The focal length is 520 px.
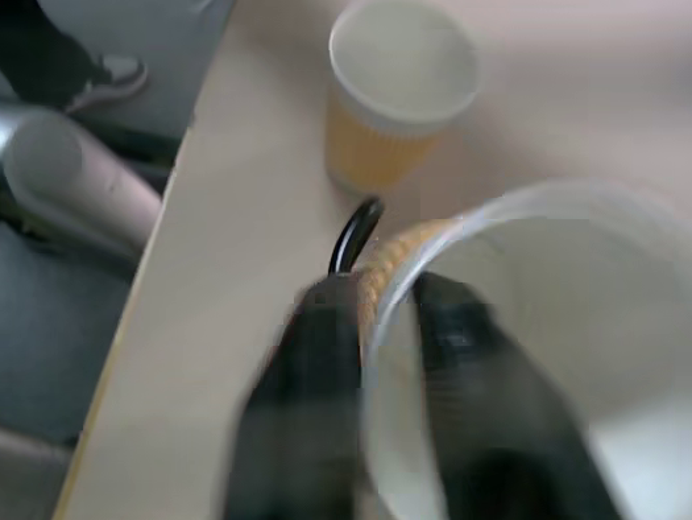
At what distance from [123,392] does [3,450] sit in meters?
0.22

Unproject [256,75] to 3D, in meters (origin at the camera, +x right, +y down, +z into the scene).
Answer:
(-0.057, -0.117, 0.326)

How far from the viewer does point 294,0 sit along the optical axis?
1.173ft

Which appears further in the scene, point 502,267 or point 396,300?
point 502,267

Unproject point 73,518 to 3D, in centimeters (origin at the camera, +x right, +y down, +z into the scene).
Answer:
(-11.9, 11.2, 22.4)

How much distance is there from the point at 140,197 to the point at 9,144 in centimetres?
12.6

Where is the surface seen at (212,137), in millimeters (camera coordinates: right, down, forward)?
(-79, -72, 304)

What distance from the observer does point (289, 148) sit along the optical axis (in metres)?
0.31

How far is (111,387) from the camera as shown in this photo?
24.5 centimetres

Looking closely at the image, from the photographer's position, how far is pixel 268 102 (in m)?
0.32

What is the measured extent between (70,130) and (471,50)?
36.0 centimetres

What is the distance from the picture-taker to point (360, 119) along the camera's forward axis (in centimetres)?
23.7

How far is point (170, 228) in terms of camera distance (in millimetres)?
279

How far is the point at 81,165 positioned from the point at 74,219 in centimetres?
4.9

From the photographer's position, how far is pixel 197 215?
0.935 ft

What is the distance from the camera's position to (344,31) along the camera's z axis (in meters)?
0.25

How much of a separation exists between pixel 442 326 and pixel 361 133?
0.19 metres

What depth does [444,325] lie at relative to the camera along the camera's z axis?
7.3 cm

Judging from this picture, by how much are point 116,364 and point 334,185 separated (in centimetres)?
15.2
